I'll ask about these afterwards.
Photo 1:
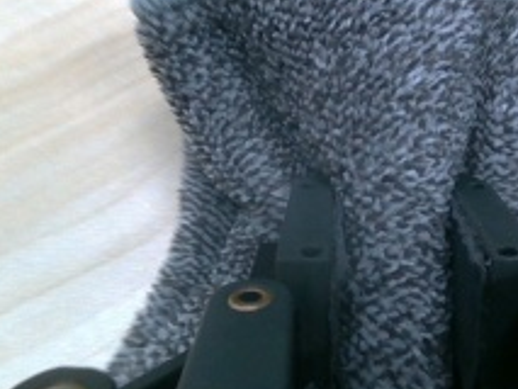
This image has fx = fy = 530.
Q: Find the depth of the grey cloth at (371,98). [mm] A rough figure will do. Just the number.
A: 82
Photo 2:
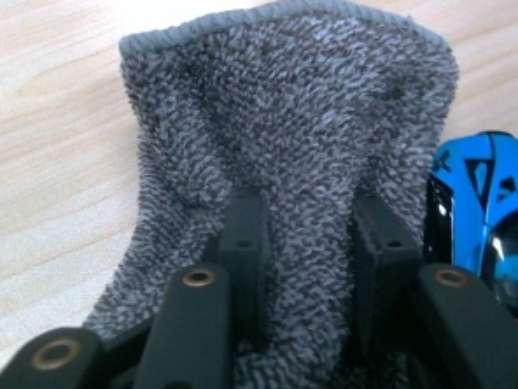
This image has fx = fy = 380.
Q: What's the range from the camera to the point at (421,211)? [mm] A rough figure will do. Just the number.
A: 90
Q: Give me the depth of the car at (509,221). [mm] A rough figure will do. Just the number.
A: 101
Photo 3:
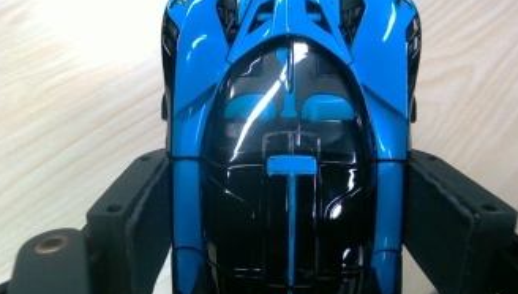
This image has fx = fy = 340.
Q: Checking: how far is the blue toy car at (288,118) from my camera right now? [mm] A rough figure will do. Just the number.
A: 79
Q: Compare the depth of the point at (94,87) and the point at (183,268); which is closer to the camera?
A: point at (183,268)
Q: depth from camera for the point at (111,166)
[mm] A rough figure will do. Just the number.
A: 212
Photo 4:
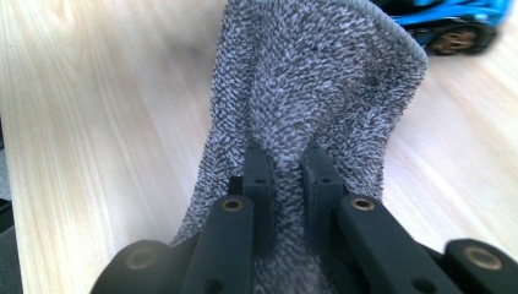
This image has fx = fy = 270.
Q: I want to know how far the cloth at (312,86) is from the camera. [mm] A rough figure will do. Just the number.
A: 82
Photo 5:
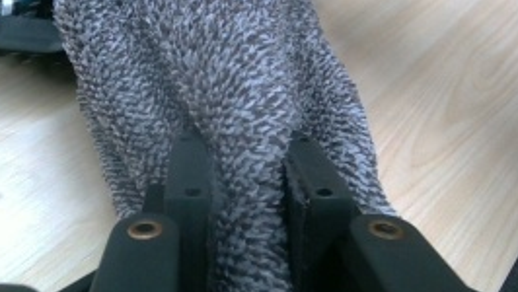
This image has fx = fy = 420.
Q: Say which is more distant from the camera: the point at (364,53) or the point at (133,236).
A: point at (364,53)
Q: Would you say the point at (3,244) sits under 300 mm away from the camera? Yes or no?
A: yes
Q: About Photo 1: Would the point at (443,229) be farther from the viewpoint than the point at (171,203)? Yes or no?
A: no
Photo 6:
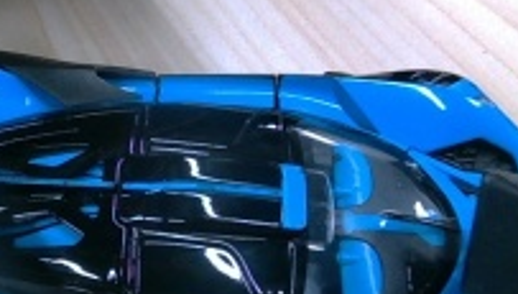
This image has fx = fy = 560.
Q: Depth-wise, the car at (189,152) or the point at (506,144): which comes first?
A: car at (189,152)
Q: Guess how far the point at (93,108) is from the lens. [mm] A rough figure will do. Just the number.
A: 103
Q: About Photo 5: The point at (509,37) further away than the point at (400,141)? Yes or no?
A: yes
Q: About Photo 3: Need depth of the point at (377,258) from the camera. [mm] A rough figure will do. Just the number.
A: 81
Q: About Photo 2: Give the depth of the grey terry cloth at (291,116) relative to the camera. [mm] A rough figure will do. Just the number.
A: 89
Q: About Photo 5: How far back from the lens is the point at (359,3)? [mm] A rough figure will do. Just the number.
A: 258
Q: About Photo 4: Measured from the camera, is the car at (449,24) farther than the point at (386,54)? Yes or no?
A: yes
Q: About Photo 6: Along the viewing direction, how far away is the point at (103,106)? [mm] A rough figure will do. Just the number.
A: 104
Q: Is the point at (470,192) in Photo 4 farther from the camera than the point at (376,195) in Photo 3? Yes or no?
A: yes
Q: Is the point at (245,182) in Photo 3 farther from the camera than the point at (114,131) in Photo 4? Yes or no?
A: no
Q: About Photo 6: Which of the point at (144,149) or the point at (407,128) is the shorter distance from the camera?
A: point at (144,149)
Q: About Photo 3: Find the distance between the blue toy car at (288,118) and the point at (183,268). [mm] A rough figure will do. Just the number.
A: 43
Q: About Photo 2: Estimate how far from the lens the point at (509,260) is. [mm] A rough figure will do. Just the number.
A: 96
